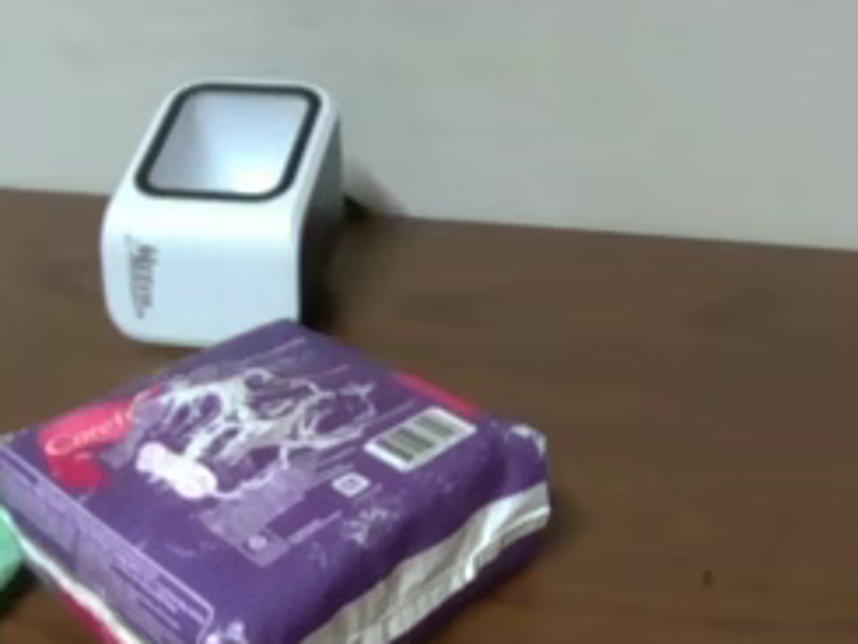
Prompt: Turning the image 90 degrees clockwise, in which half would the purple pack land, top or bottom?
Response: top

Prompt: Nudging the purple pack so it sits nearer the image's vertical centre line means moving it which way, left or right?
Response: right

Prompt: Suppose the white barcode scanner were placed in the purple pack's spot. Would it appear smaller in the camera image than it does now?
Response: no

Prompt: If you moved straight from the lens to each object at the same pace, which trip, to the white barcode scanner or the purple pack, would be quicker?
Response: the purple pack

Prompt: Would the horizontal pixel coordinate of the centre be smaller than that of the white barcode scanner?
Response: no

